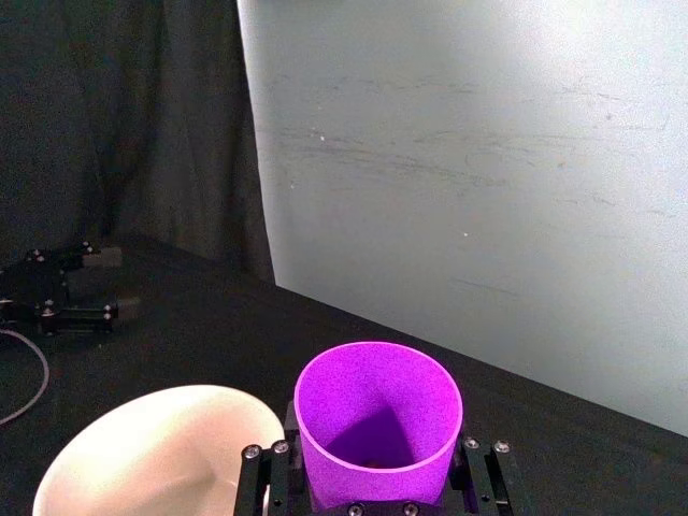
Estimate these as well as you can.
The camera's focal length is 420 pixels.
Question: In this photo, does the spot at (304, 305) lie less than 10 inches from the point the shot was taken from? Write 1 for yes and 0 for no.
Answer: 0

Question: What's the range from the camera to the spot at (170, 68)? Roughly is fine.
Answer: 32 inches

Question: distance camera the spot at (439, 80)
Roughly is fine.
Answer: 27 inches

Question: The spot at (52, 100) is how far from the camera? Roughly is fine.
Answer: 28 inches

Question: I need to know if the spot at (135, 119) is closer than 44 inches to the camera. Write 1 for yes and 0 for no.
Answer: 1

Question: I'd like to know the distance between the spot at (52, 100) and the spot at (170, 68). Roughly is fine.
Answer: 8 inches

Question: What distance separates the spot at (426, 203) from the camera? Roughly is fine.
Answer: 30 inches

